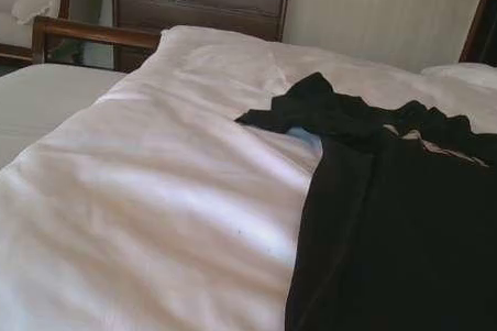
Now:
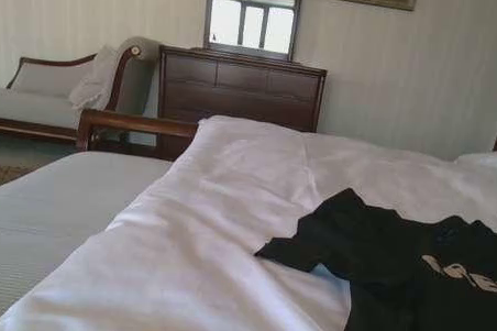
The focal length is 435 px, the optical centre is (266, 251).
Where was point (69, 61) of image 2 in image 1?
out of view
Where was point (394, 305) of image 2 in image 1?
[360, 150]
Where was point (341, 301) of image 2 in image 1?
[314, 153]
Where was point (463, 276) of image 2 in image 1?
[418, 138]
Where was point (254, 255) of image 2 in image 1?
[234, 121]
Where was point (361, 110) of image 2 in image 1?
[325, 28]
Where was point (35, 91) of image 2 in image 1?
out of view
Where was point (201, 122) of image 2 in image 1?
[164, 32]
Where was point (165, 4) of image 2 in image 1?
out of view
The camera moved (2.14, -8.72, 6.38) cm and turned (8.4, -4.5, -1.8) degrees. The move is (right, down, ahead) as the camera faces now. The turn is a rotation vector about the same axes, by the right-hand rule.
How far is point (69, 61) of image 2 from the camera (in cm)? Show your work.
Match in image 1: out of view, so can't triangulate
Depth by eye ~ 333.0 cm
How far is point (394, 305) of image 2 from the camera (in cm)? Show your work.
Match in image 1: (360, 150)
Lens distortion: small
Corrected for the turn = (360, 150) rotated by (-8.4, 4.5, 1.8) degrees = (396, 218)
Parallax in y = 218 - 305 = -87 px
Pixels from centre = 218 - 251 = -33 px
Depth = (focal length * move down - pixels from centre * move ahead) / parallax = (435 * (-8.72) - (-33) * 6.38) / (-87) = (-3793.2 - (-210.54)) / (-87) = -3582.66 / (-87) = 41.2 cm
